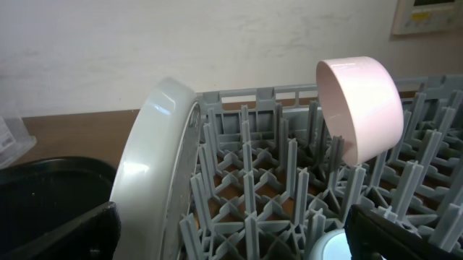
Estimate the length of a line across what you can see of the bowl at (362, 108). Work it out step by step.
Actual size: about 10.2 cm
Edge pixels: (345, 57), (377, 155)
Size in the image = sqrt((377 - 345)^2 + (155 - 57)^2) = 103 px
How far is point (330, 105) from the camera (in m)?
0.297
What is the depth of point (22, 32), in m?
0.575
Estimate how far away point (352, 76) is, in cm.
21.6
